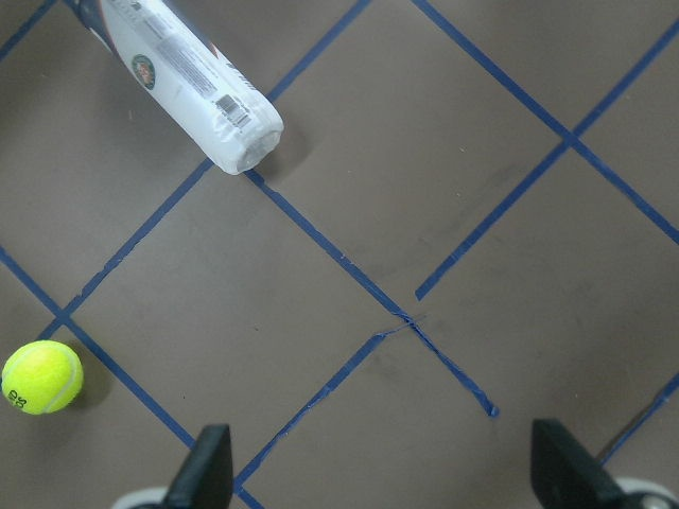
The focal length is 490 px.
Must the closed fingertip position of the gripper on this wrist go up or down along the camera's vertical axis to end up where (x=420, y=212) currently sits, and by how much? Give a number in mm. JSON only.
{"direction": "up", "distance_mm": 100}

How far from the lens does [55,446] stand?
1.648ft

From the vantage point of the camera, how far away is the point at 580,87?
474 millimetres

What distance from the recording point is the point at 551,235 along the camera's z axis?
1.560 ft

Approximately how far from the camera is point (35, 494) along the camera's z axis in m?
0.50

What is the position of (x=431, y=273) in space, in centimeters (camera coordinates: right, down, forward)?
(8.8, 1.6, 48.2)

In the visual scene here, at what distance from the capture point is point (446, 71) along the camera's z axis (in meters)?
0.48

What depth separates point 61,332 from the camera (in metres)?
0.50

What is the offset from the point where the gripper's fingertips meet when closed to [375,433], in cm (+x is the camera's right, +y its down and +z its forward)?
(2.1, 11.7, 32.5)

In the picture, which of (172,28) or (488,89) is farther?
(488,89)

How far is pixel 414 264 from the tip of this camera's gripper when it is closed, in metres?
0.33

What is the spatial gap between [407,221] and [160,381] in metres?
0.29

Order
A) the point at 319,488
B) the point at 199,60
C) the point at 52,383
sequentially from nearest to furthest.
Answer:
the point at 199,60 → the point at 52,383 → the point at 319,488

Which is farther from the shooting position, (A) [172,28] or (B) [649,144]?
(B) [649,144]

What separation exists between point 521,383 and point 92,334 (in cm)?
43.0

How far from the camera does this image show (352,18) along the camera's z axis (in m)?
0.49

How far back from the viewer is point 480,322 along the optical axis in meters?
0.48

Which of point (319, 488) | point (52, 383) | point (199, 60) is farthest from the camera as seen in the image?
point (319, 488)

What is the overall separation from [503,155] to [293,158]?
0.673ft

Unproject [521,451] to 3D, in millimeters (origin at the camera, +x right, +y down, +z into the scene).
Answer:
(175, 190, 478)

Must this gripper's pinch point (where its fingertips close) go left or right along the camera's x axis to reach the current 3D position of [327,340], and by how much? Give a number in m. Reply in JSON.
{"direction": "left", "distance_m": 0.026}

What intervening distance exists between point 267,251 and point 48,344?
0.22 meters

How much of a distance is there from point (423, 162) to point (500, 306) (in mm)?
159

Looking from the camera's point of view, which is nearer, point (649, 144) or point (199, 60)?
point (199, 60)

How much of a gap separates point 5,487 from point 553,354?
57.1 cm

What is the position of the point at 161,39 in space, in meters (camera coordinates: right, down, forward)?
(-0.152, -0.184, 0.418)

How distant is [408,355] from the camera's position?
0.48 meters
